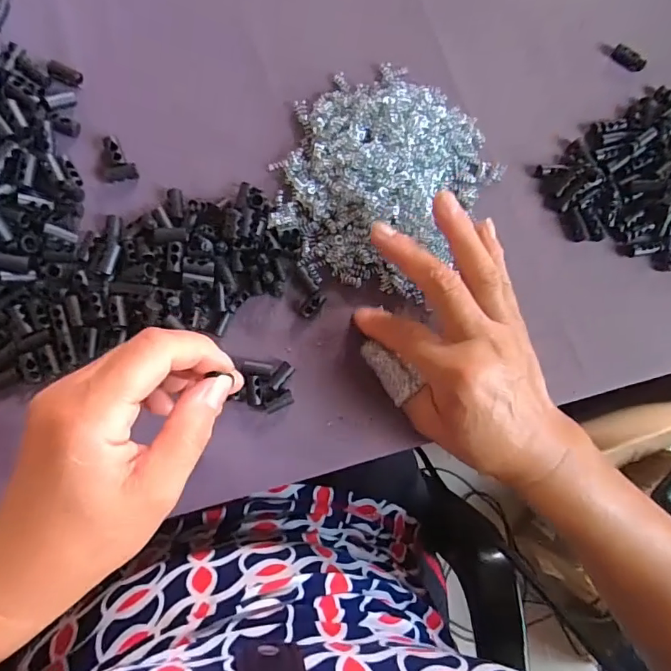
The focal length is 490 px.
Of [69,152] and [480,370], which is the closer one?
[480,370]

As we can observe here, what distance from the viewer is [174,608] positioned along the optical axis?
0.27 meters

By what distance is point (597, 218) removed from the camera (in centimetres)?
34.3

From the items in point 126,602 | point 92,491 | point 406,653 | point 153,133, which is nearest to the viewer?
point 92,491

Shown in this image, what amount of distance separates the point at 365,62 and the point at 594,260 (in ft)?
0.69

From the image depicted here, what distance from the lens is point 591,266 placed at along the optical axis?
345 millimetres

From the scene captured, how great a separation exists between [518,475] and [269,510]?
19.5cm

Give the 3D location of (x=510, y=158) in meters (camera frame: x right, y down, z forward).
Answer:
(0.122, -0.124, 0.341)

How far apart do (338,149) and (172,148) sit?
106 millimetres

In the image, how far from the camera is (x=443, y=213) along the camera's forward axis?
0.26 metres

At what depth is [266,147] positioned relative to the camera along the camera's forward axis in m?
0.32

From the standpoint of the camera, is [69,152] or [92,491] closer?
[92,491]

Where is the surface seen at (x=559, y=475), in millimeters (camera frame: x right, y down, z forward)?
(126, 79, 275)

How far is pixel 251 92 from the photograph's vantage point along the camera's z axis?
1.056 feet

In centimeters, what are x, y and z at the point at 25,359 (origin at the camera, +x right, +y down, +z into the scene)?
(-17.6, 1.3, 27.6)

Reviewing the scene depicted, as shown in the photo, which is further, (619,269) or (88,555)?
(619,269)

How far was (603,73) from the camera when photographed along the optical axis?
0.36m

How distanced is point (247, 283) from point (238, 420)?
8.4 cm

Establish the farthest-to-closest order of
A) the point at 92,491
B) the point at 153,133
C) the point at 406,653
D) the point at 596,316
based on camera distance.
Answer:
the point at 596,316
the point at 153,133
the point at 406,653
the point at 92,491

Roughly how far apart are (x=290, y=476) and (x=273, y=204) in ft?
0.56

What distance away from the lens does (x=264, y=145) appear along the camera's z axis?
317mm

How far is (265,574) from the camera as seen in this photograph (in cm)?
28.8

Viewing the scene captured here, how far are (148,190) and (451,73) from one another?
8.75 inches
